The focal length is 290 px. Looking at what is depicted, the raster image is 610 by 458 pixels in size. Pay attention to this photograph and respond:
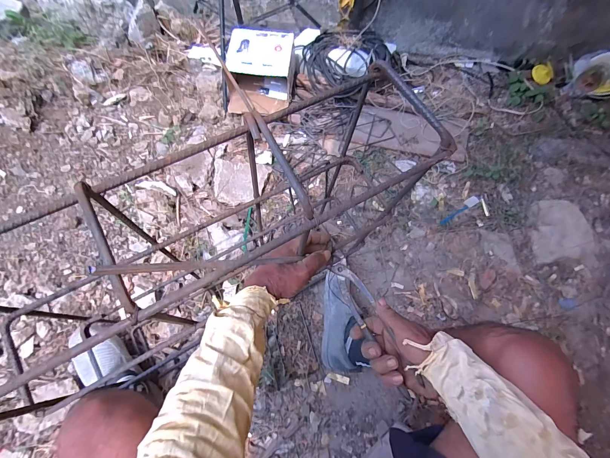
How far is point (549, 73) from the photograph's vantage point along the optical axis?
1.084 m

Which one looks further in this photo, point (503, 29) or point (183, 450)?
point (503, 29)

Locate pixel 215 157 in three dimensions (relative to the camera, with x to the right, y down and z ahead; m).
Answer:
(-0.299, -0.236, 0.978)

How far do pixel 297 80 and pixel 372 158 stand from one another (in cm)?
44.8

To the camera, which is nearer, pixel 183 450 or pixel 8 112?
pixel 183 450

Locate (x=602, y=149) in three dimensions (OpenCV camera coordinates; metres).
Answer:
(0.976, -0.260, 0.964)

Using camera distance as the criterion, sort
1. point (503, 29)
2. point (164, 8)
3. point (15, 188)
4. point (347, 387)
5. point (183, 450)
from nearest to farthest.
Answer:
point (183, 450) → point (347, 387) → point (15, 188) → point (503, 29) → point (164, 8)

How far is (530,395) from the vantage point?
13.80 inches

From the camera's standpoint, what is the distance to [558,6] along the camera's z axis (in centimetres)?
99.6

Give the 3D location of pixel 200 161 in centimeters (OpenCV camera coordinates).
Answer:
(-34.3, -22.0, 96.1)

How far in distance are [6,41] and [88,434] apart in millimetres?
1605

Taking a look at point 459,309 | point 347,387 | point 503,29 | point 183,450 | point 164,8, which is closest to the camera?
point 183,450

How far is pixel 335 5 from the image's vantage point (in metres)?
1.163

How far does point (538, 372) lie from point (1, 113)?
1.513m

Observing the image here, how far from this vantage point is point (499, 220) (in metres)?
0.874

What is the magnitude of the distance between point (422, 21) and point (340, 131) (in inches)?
21.87

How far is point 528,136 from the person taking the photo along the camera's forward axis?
1.002 metres

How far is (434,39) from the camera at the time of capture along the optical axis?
1.173 m

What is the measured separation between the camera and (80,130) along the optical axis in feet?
3.272

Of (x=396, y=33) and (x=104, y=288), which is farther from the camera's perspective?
(x=396, y=33)

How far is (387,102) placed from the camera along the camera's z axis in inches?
42.64

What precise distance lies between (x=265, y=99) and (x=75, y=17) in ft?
2.862

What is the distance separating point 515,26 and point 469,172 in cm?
59.9
